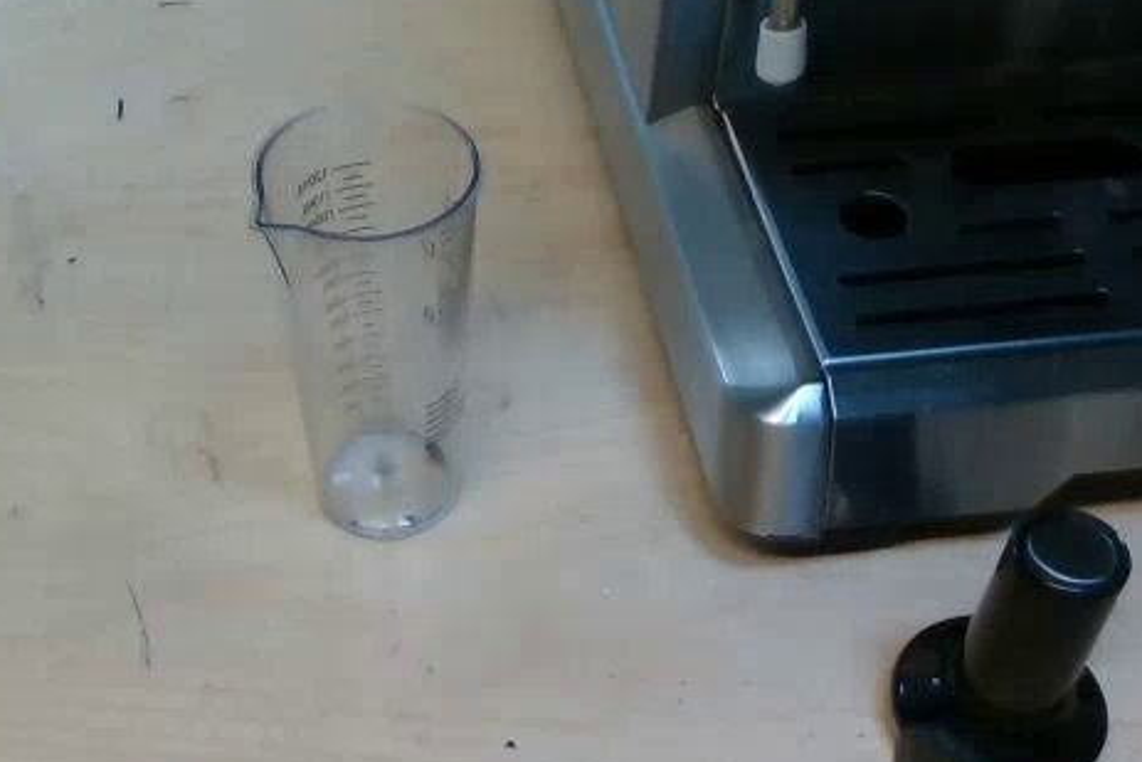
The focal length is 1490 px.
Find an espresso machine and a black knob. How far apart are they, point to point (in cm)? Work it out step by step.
Espresso machine: pixel (869, 99), depth ≈ 44.2 cm
Black knob: pixel (1061, 573), depth ≈ 31.4 cm
Offset across the image ≈ 13.4 cm
Depth offset = 44.2 - 31.4 = 12.8 cm
Total distance = sqrt(offset across the image^2 + depth offset^2) = sqrt(13.4^2 + 12.8^2) = 18.5 cm
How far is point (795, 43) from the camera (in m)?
0.399
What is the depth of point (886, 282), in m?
0.393
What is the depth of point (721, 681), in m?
0.381
